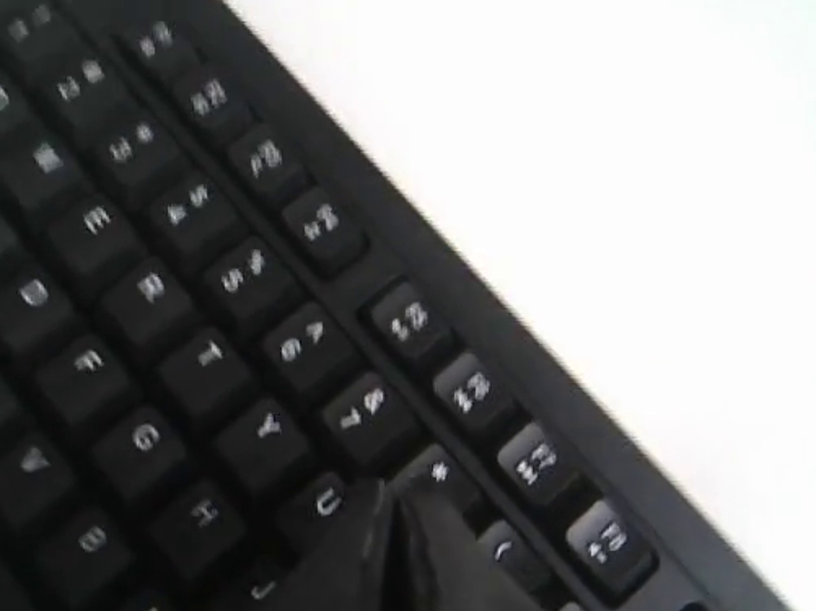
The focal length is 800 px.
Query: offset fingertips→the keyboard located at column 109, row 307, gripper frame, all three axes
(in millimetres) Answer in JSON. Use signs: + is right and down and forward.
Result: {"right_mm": -56, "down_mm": -26, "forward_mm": 55}
